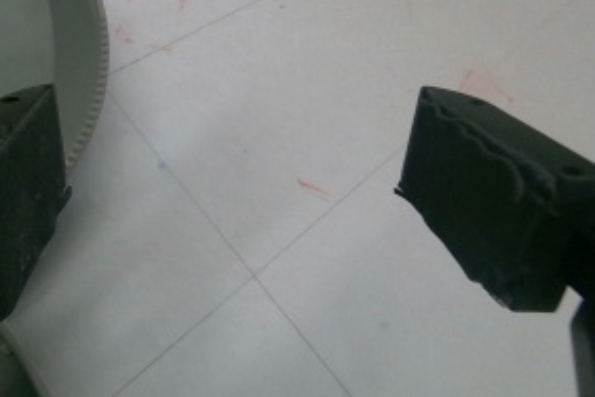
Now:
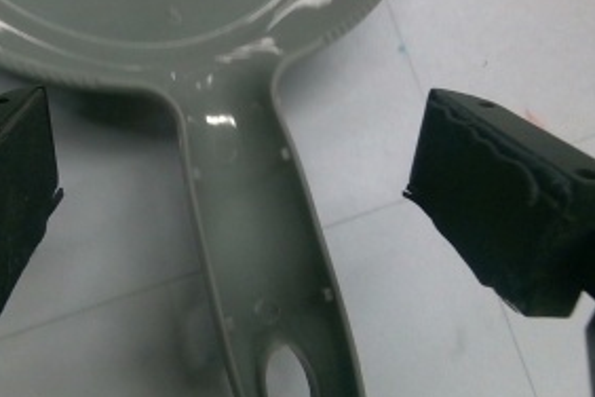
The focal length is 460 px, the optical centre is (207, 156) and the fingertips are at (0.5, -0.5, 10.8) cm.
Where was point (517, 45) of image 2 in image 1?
[269, 123]
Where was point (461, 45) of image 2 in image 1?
[217, 142]
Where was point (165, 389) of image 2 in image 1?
out of view
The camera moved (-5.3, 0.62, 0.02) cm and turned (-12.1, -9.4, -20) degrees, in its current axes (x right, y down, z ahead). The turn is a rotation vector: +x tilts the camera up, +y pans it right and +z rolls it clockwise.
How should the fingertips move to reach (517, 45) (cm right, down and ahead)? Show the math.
Match in image 1: (269, 123)
Lens distortion: small
Corrected for the turn = (269, 123) rotated by (12.1, 9.4, 20) degrees = (376, 60)
Disparity in x = 376 - 517 = -141 px
Pixels from centre = 376 - 207 = 169 px
Depth = (focal length · move right - pixels from centre · move ahead) / disparity = (460 · (-5.3) - 169 · 0.02) / (-141) = (-2438 - 3.38) / (-141) = -2441.38 / (-141) = 17.3 cm
Right of the camera = (x - centre x) · depth / focal length = (517 - 207) · 17.3 / 460 = 11.7 cm
Down from the camera = (y - centre y) · depth / focal length = (45 - 156) · 17.3 / 460 = -4.2 cm
From the fingertips = (right, down, depth) - fingertips = (11.7, -4.2, 17.3) - (0.5, -0.5, 10.8) = (11.2, -3.7, 6.5) cm
Between the fingers? no
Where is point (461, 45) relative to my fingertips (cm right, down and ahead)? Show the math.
Match in image 1: (217, 142)
Lens distortion: small
Corrected for the turn = (217, 142) rotated by (12.1, 9.4, 20) degrees = (315, 61)
Disparity in x = 315 - 461 = -146 px
Pixels from centre = 315 - 207 = 108 px
Depth = (focal length · move right - pixels from centre · move ahead) / disparity = (460 · (-5.3) - 108 · 0.02) / (-146) = (-2438 - 2.16) / (-146) = -2440.16 / (-146) = 16.7 cm
Right of the camera = (x - centre x) · depth / focal length = (461 - 207) · 16.7 / 460 = 9.2 cm
Down from the camera = (y - centre y) · depth / focal length = (45 - 156) · 16.7 / 460 = -4.0 cm
From the fingertips = (right, down, depth) - fingertips = (9.2, -4.0, 16.7) - (0.5, -0.5, 10.8) = (8.7, -3.5, 5.9) cm
Between the fingers? no
